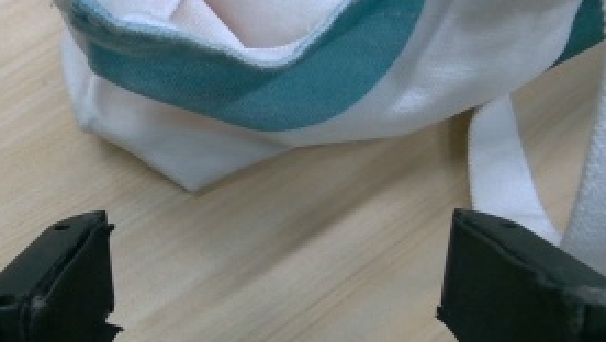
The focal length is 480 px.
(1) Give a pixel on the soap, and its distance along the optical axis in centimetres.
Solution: not found
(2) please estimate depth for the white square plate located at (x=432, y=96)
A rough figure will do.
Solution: no white square plate visible
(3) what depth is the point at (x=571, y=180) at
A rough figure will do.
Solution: 19 cm
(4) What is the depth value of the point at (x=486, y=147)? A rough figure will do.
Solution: 19 cm
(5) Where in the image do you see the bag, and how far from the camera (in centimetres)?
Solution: (x=304, y=40), 11 cm
